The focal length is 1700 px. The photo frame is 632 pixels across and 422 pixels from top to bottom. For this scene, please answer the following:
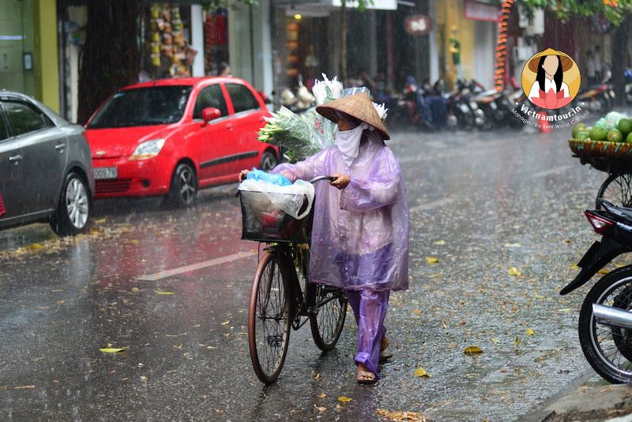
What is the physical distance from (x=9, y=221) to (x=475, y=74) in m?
42.8

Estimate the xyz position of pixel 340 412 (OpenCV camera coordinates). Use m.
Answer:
(0.12, 0.99, 8.36)

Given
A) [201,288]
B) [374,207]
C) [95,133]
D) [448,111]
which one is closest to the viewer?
[374,207]

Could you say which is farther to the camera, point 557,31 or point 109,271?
point 557,31

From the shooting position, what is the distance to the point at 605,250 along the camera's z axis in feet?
28.4

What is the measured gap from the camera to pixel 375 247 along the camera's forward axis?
9.12 meters

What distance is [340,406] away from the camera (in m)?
8.53

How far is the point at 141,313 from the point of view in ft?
39.5

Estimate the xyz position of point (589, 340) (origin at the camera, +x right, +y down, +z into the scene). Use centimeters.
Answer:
(141, 66, 874)

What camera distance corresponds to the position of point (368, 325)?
9171mm

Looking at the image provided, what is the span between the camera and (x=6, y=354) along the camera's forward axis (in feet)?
33.7

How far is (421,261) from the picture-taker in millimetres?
15079

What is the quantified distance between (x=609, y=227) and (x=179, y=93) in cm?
1501

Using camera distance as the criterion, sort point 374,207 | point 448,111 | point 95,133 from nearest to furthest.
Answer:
point 374,207 → point 95,133 → point 448,111

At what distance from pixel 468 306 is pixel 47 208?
652 cm

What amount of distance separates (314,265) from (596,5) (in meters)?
27.3

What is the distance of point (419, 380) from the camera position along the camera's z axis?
9302 millimetres

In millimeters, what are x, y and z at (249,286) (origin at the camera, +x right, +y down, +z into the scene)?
(-530, 599, 13478)

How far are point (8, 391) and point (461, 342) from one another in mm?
2987

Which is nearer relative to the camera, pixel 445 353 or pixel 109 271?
pixel 445 353

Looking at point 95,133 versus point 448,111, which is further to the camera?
point 448,111

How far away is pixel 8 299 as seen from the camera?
12.8 meters

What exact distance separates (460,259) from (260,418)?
7.10 metres
